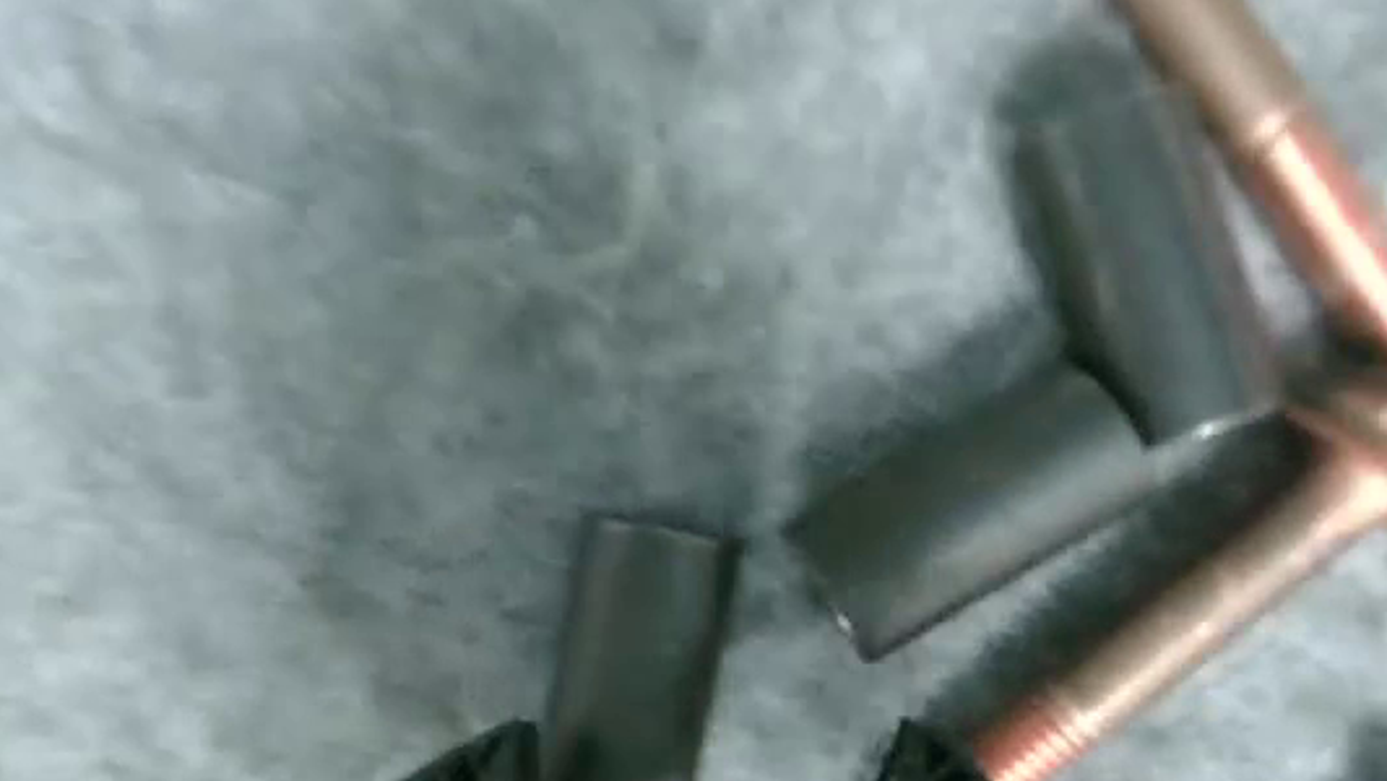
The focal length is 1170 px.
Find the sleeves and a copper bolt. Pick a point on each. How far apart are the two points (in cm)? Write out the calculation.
Sleeves: pixel (638, 680), depth ≈ 12.3 cm
Copper bolt: pixel (1250, 76), depth ≈ 11.6 cm
Difference in the image plane ≈ 8.5 cm
Depth difference = 12.3 - 11.6 = 0.7 cm
Distance = sqrt(difference in the image plane^2 + depth difference^2) = sqrt(8.5^2 + 0.7^2) = 8.5 cm
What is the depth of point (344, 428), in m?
0.137
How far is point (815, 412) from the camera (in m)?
0.131
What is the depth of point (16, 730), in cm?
14.4
